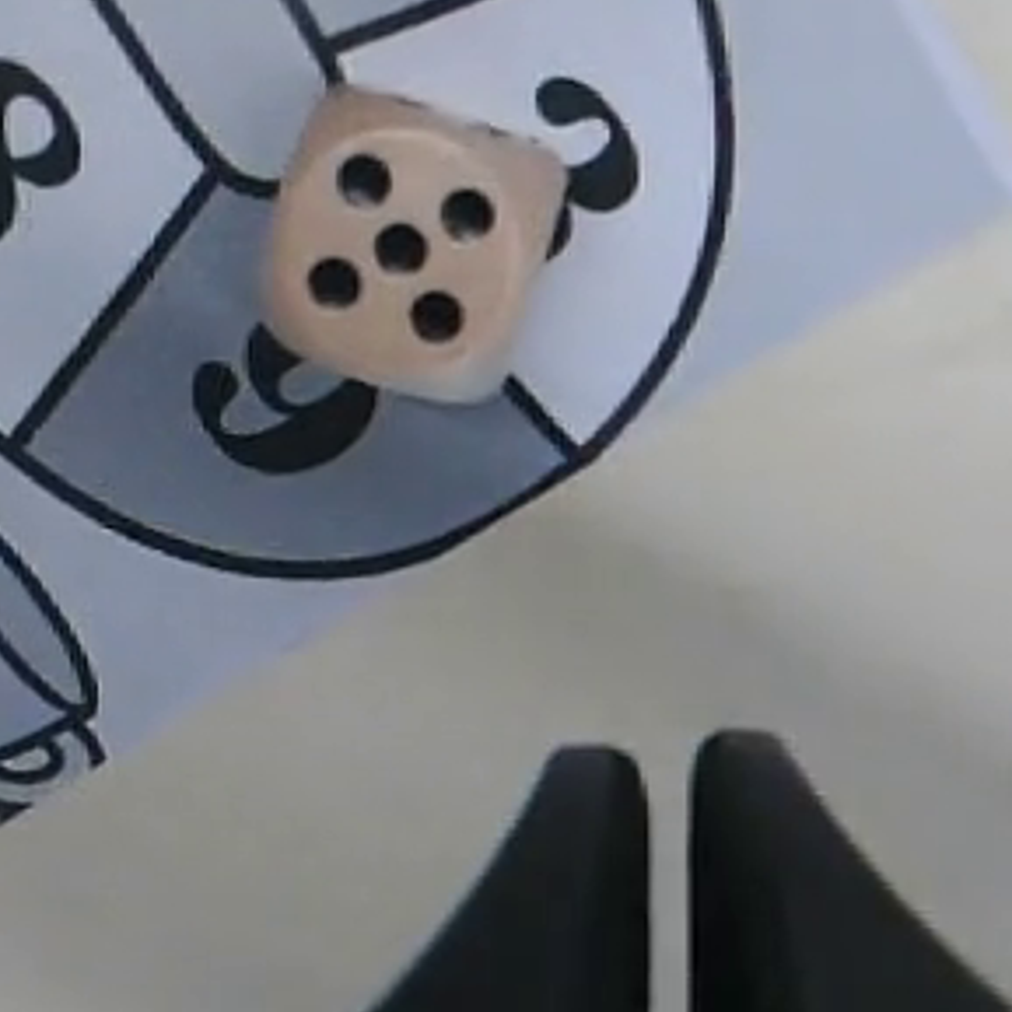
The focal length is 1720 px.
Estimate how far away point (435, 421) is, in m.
0.216
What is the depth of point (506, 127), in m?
0.209
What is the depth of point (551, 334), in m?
0.214
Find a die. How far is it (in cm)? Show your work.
Location: (411, 236)
Edges: (363, 378), (449, 115)
Apparent size = sqrt((449 - 363)^2 + (378 - 115)^2) = 277 px
Actual size: about 3.0 cm
Distance = focal length * actual size / apparent size = 1720 * 3.0 / 277 = 18.6 cm
